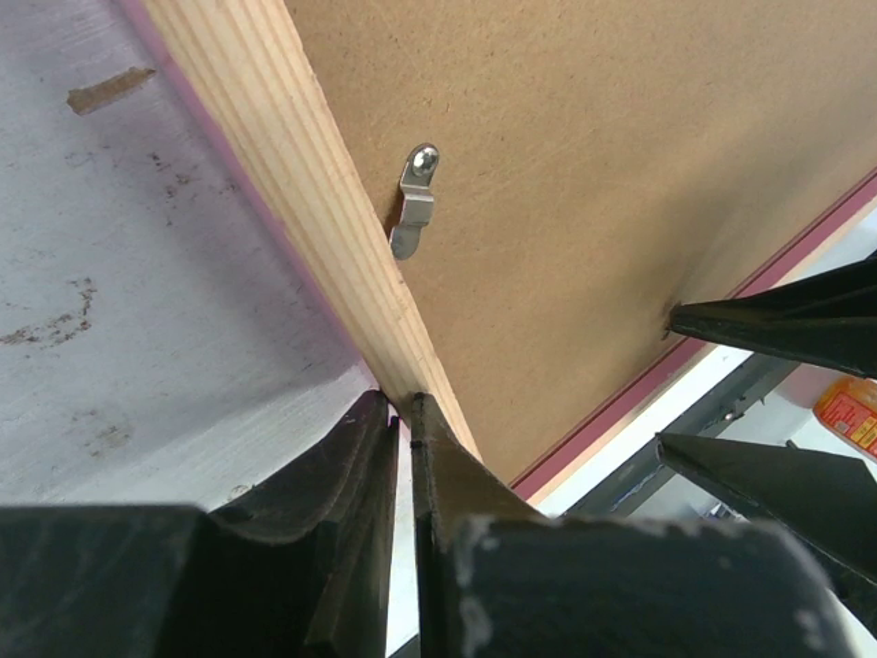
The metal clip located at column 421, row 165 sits 6.1 centimeters from the gripper's fingertips.
